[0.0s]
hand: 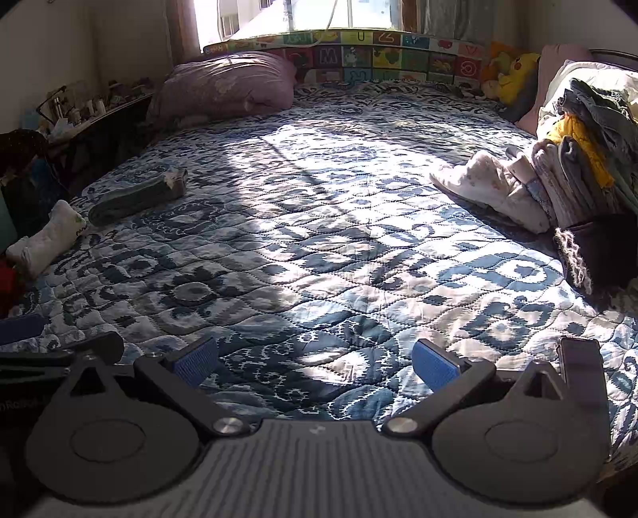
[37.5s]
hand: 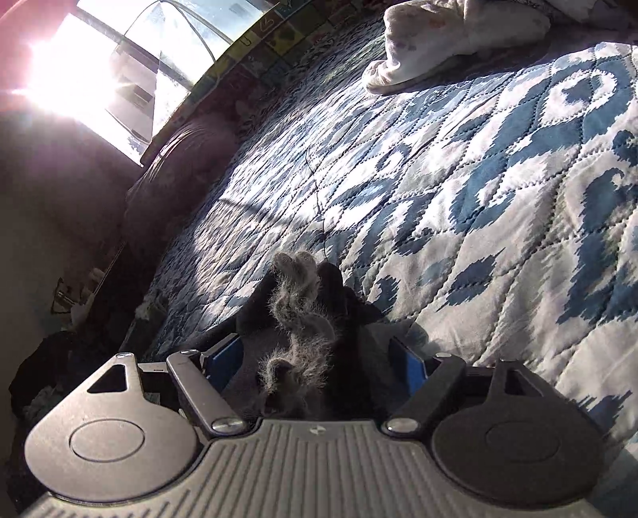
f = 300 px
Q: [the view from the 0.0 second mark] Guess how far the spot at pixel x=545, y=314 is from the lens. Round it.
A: about 0.31 m
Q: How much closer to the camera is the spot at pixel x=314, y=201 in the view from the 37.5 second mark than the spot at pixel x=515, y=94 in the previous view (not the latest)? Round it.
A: 0.82 m
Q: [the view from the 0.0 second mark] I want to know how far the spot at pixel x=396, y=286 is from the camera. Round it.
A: about 0.38 m
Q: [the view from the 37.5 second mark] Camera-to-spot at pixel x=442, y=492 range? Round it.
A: about 0.04 m
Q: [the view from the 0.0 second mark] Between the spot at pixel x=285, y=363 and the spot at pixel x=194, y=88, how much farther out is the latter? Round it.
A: about 0.80 m
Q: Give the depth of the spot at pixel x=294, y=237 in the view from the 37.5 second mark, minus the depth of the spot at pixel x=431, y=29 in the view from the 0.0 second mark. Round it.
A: -0.90 m
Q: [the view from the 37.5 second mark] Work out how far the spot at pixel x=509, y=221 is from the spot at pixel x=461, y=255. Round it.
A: about 0.03 m
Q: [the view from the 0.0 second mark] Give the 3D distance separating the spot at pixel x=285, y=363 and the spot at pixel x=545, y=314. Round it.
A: about 0.34 m
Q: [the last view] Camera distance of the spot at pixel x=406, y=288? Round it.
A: about 0.16 m
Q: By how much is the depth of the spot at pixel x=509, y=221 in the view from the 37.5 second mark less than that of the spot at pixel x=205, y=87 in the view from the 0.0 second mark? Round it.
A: 0.97 m
